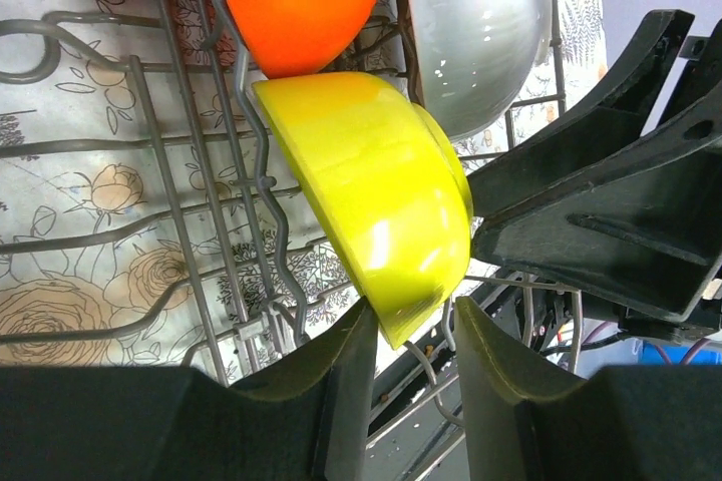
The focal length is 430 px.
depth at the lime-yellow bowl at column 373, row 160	0.126 meters
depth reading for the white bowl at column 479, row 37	0.173 meters
